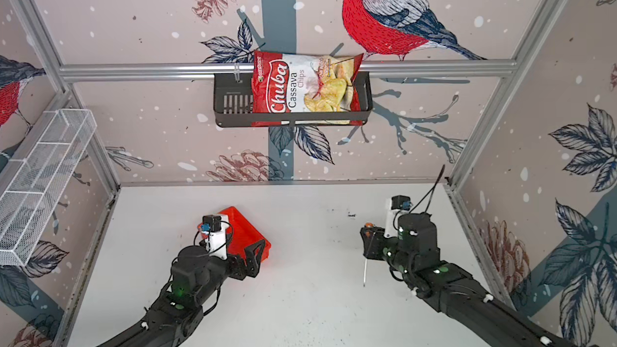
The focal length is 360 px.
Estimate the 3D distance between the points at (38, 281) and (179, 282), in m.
0.47
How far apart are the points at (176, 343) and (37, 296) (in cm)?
49.5
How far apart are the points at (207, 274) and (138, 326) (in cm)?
15.0
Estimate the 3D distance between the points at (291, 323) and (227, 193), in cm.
53.6
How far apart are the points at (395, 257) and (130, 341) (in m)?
0.51
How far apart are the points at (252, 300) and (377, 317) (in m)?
0.33
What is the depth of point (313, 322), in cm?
91.6
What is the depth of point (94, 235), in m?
1.16
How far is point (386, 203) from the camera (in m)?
0.79
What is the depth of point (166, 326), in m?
0.59
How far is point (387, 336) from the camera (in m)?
0.90
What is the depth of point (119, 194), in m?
1.23
